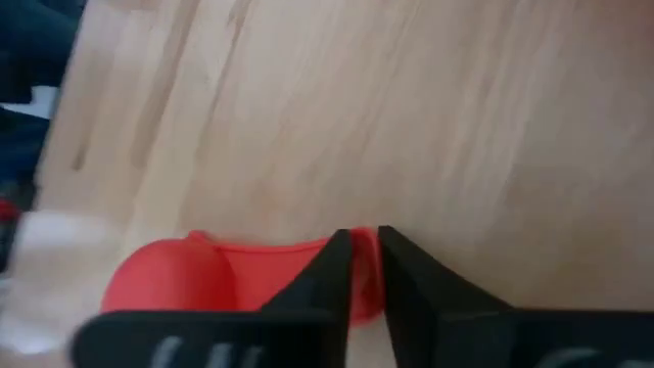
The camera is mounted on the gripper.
what is distance of the surface at (x=280, y=281) to the camera
Tell me briefly.

The camera depth at the surface at (x=280, y=281) is 10.2 centimeters.

Estimate depth: the surface at (x=53, y=350). Tell me briefly.

The camera depth at the surface at (x=53, y=350) is 24.4 centimeters.

Say how much deeper the surface at (x=42, y=310) sits than the surface at (x=91, y=218). Use a full sentence.

The surface at (x=42, y=310) sits deeper in the scene than the surface at (x=91, y=218), by 5.0 centimeters.

Depth to the surface at (x=185, y=270), please. Use a full sentence.

Along the camera's viewing axis, the surface at (x=185, y=270) is 10.1 centimeters out.

Give me the direct distance from the surface at (x=471, y=302) to the surface at (x=42, y=310). Use a full sentence.

The distance from the surface at (x=471, y=302) to the surface at (x=42, y=310) is 33.4 centimeters.

Say whether the surface at (x=471, y=302) sits closer to the lens than the surface at (x=69, y=254) does.

yes

